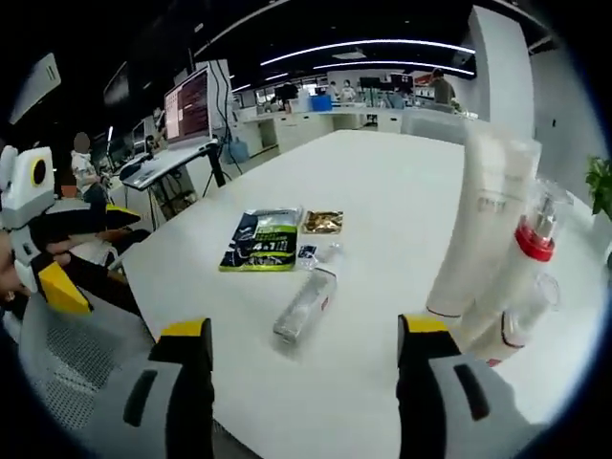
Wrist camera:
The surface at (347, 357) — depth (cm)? Estimated at 15.5 cm.
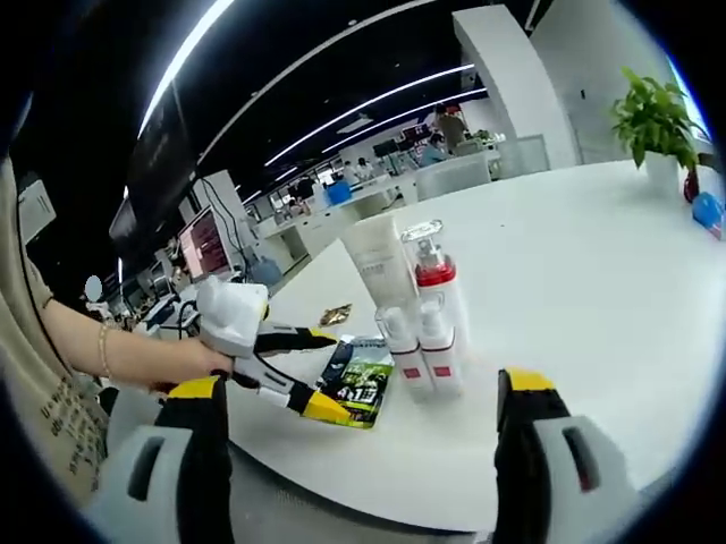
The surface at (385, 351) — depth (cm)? Estimated at 31.7 cm.
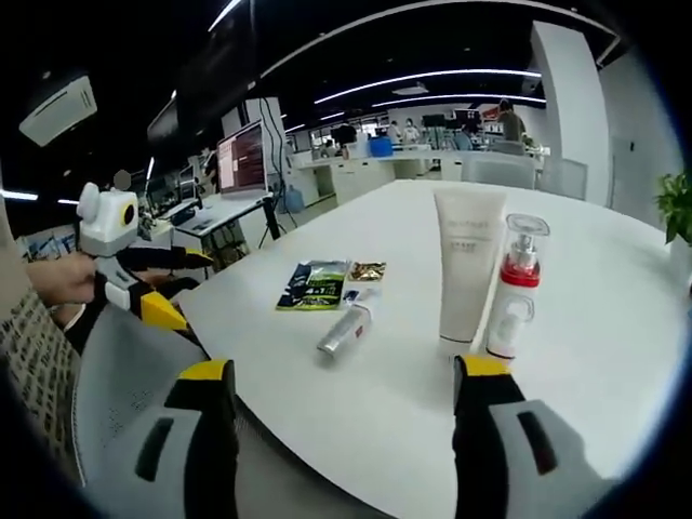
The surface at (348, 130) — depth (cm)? Estimated at 412.8 cm.
